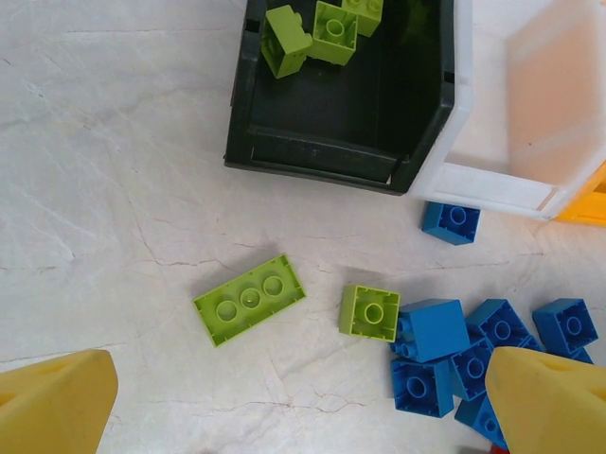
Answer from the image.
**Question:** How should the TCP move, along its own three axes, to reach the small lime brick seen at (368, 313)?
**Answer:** The TCP reaches the small lime brick seen at (368, 313) after a tool-frame translation of 4.6 centimetres right, 8.5 centimetres down and 12.6 centimetres forward.

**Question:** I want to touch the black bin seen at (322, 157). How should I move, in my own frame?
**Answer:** Travel 1.4 centimetres right, 1.3 centimetres up and 15.0 centimetres forward.

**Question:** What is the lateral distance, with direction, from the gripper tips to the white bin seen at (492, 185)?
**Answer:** From here, 13.2 centimetres right.

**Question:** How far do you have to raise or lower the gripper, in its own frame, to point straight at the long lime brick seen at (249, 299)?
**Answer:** The up/down offset of the long lime brick seen at (249, 299) from the tool axis, in the gripper's own frame, is 6.9 centimetres down.

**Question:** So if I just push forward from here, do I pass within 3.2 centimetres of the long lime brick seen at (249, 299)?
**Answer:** no

